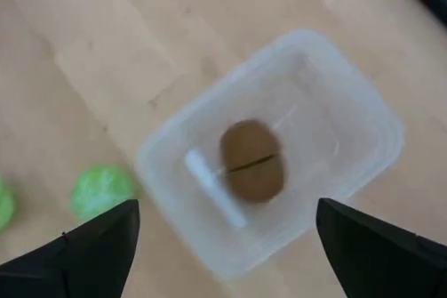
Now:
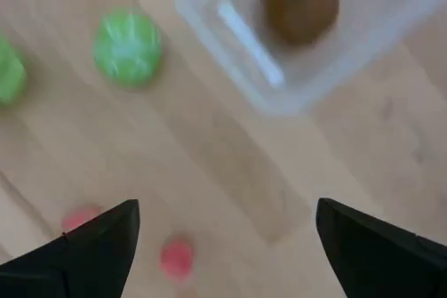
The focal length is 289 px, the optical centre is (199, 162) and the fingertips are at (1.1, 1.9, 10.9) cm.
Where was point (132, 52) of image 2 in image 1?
[101, 205]
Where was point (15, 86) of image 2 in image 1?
[2, 220]
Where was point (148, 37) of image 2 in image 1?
[121, 191]
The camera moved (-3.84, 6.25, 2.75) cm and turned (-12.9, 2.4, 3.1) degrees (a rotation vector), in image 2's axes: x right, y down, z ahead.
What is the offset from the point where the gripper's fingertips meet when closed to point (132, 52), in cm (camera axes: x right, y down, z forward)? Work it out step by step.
Match in image 1: (101, 205)
Lens distortion: small
Without the rotation = (101, 205) rotated by (12.9, -2.4, -3.1) degrees = (89, 145)
Disparity in y = 145 - 52 = 93 px
Pixels from centre = 145 - 162 = -17 px
Depth = (focal length * move down - pixels from centre * move ahead) / disparity = (289 * 6.25 - (-17) * 2.75) / 93 = (1806.25 - (-46.75)) / 93 = 1853 / 93 = 19.9 cm
Right of the camera = (x - centre x) * depth / focal length = (132 - 199) * 19.9 / 289 = -4.6 cm
Down from the camera = (y - centre y) * depth / focal length = (52 - 162) * 19.9 / 289 = -7.6 cm
From the fingertips = (right, down, depth) - fingertips = (-4.6, -7.6, 19.9) - (1.1, 1.9, 10.9) = (-5.7, -9.5, 9.0) cm
Would closing now pinch that exact spot? no
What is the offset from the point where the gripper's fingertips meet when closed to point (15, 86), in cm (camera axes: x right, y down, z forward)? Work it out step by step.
Match in image 1: (2, 220)
Lens distortion: small
Without the rotation = (2, 220) rotated by (12.9, -2.4, -3.1) degrees = (-10, 166)
Disparity in y = 166 - 86 = 80 px
Pixels from centre = 166 - 162 = 4 px
Depth = (focal length * move down - pixels from centre * move ahead) / disparity = (289 * 6.25 - 4 * 2.75) / 80 = (1806.25 - 11) / 80 = 1795.25 / 80 = 22.4 cm
Right of the camera ~ -14.5 cm
Down from the camera ~ -5.9 cm
From the fingertips = (right, down, depth) - fingertips = (-14.5, -5.9, 22.4) - (1.1, 1.9, 10.9) = (-15.6, -7.8, 11.5) cm
Would closing now pinch that exact spot? no
